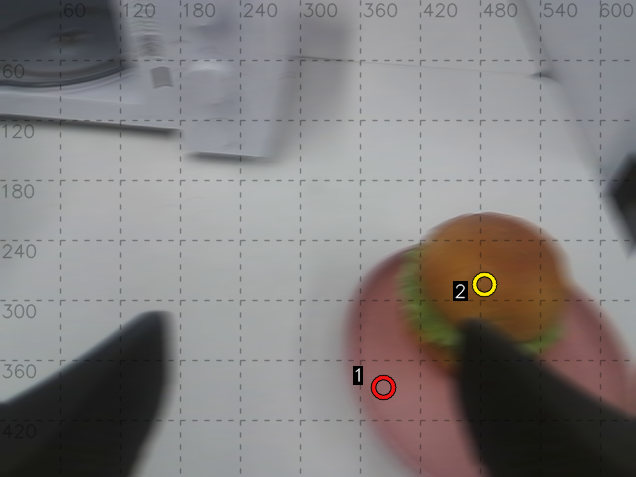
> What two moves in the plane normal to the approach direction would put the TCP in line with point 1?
The offset is 0.050 m to the right and 0.167 m down.
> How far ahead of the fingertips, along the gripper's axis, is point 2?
Still 0.172 m.
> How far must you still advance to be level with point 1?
Still 0.189 m.
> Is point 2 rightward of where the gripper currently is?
Yes
